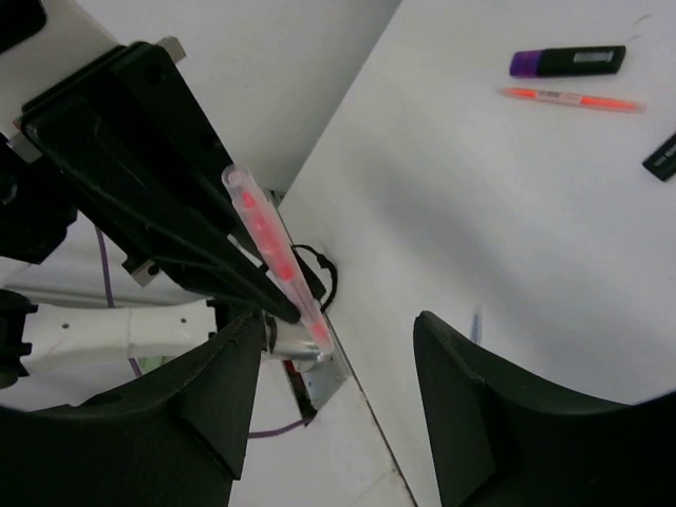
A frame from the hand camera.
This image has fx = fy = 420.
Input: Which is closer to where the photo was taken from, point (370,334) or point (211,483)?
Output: Point (211,483).
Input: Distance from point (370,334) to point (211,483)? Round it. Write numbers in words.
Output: Eighteen inches.
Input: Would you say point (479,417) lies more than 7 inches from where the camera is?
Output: No.
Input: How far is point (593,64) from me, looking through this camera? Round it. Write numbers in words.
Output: Fifteen inches.
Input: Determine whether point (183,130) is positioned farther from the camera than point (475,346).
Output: Yes.
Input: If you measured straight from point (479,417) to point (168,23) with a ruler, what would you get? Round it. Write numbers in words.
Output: Twenty-seven inches.
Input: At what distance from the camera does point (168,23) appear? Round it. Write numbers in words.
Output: Twenty-three inches.
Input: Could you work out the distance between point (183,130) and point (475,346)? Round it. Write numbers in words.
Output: Six inches.
